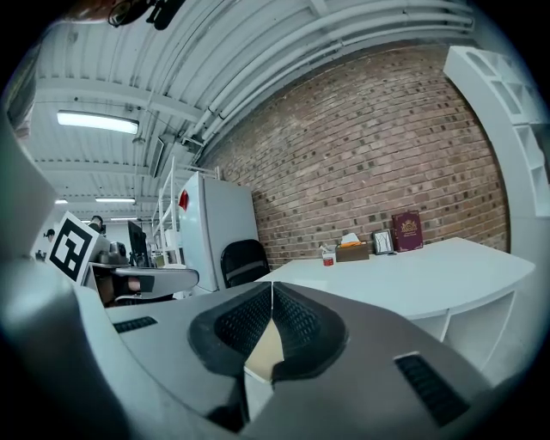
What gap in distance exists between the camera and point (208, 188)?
2.946 feet

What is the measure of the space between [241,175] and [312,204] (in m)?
0.939

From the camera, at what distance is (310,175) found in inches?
38.98

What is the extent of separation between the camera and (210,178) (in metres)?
0.927

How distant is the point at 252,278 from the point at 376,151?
1.306 metres

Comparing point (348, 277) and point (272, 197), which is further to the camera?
point (272, 197)

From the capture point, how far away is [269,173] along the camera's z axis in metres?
1.241

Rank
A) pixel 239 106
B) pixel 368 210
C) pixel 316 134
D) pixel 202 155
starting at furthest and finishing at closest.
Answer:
pixel 202 155, pixel 239 106, pixel 316 134, pixel 368 210

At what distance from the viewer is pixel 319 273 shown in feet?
2.142

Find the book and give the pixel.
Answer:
[406,230]

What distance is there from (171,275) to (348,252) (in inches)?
32.97

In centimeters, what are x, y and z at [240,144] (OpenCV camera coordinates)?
(-44.3, -92.5, 152.7)

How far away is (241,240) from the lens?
1.047 meters

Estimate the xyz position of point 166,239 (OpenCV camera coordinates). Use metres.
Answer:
(-1.617, 0.348, 1.595)

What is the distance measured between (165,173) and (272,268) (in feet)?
9.934

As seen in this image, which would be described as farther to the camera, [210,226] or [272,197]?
[272,197]

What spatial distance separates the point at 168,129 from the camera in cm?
160.7

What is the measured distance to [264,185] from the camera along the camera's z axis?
127.9 cm
